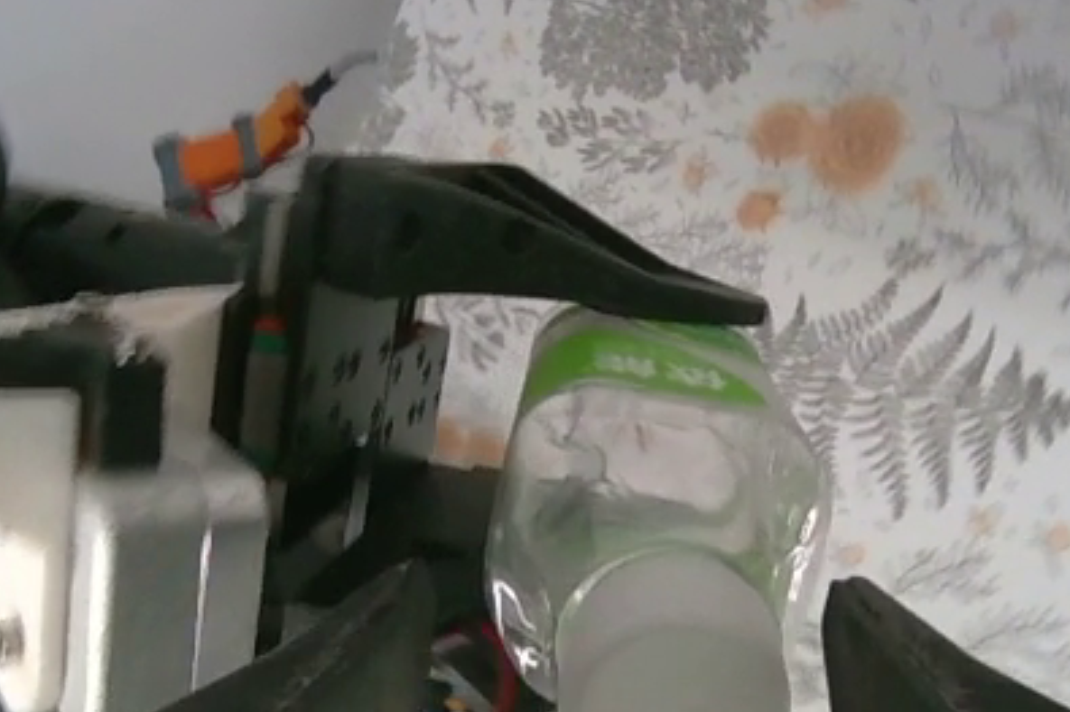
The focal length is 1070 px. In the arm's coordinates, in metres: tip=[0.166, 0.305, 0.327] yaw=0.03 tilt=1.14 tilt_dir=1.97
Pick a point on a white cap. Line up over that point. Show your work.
White cap: at (675, 691)
Going straight down, the gripper lands at: (626, 592)
Error right in the picture ≈ 0.010 m
Error up in the picture ≈ -0.013 m
Picture right, in the arm's axes = (cos(yaw), sin(yaw)) = (cos(0.03), sin(0.03)) = (1.000, 0.030)
Picture up, in the arm's axes = (-sin(yaw), cos(yaw)) = (-0.030, 1.000)
Move = error right · picture right + error up · picture up = 0.010 · (1.000, 0.030) + (-0.013) · (-0.030, 1.000) = (0.010, -0.013) m
Goal = tip + move = (0.166, 0.305) + (0.010, -0.013) = (0.176, 0.292) m
Length of the move = √(0.010² + (-0.013)²) = 0.016 m
Lined up to begin with (within 0.02 m)? 0.016 < 0.02, so yes
